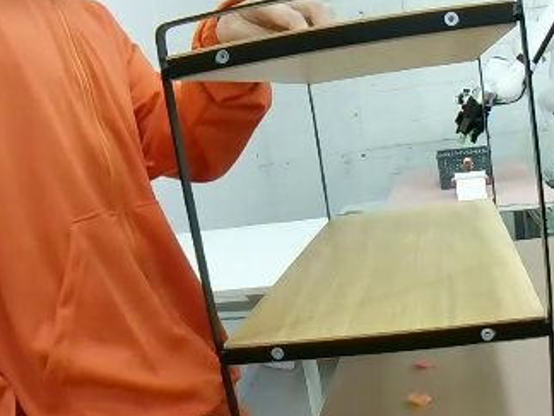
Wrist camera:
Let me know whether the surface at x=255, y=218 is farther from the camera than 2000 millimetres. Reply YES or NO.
YES

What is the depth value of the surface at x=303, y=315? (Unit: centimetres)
approximately 40.8 centimetres

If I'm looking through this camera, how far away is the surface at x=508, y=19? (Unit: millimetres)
approximately 302 millimetres

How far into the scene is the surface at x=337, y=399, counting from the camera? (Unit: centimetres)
approximately 61.5 centimetres

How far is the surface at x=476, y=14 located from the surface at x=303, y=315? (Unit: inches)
approximately 8.7 inches

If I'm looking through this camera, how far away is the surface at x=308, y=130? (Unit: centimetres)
approximately 368.3 centimetres

